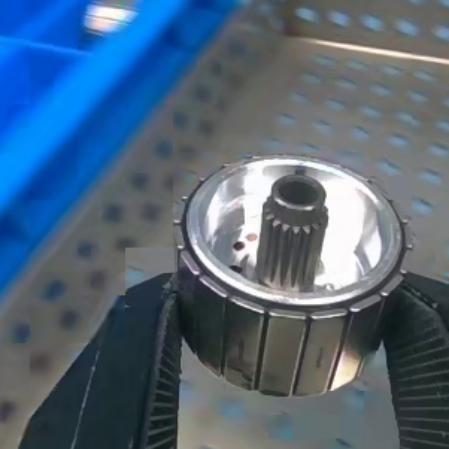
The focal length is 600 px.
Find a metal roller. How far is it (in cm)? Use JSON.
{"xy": [290, 276], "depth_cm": 8.6}
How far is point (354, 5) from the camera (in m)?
0.258
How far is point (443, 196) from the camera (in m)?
0.211
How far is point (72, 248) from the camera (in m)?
0.168
